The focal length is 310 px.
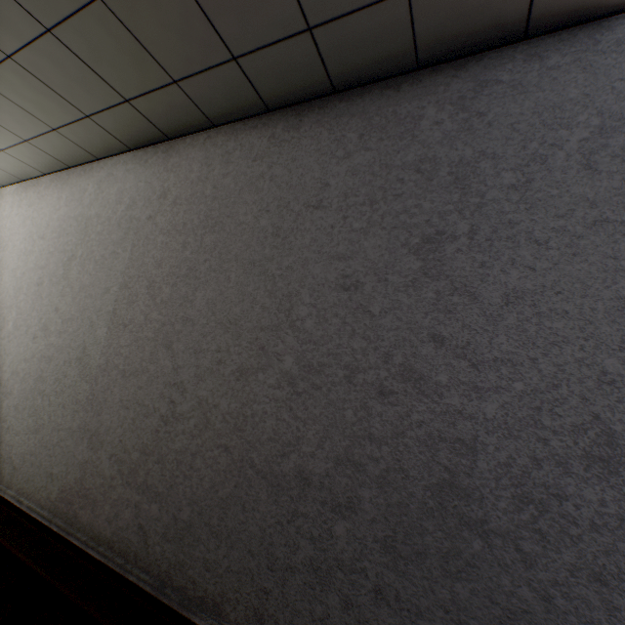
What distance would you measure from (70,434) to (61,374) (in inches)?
20.3

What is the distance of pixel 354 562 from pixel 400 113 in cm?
222

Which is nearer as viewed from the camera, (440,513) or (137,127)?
(440,513)

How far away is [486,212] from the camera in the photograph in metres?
1.42

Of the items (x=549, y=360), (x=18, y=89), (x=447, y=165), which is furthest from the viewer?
(x=18, y=89)

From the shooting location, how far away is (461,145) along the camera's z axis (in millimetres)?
1552

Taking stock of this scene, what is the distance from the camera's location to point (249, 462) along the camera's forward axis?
161 centimetres

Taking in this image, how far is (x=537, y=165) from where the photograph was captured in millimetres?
1381

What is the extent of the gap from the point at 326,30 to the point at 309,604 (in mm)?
2734

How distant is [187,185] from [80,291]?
1.31 meters

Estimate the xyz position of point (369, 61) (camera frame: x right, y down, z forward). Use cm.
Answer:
(32, -141, 176)

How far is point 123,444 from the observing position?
2008 millimetres

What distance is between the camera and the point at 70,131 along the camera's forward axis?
2729 millimetres

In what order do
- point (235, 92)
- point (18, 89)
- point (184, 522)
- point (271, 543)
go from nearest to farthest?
point (271, 543), point (184, 522), point (235, 92), point (18, 89)

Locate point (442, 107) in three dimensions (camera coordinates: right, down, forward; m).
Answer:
(0.69, -1.08, 1.65)

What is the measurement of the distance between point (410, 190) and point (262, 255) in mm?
912

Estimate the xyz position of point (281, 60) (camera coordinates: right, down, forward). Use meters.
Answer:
(-0.18, -1.48, 1.83)

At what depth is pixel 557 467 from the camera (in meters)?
1.11

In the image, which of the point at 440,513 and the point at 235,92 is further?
the point at 235,92

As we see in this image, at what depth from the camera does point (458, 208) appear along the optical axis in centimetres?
148

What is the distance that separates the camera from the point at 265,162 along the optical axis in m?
2.11

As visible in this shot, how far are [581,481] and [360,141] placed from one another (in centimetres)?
186
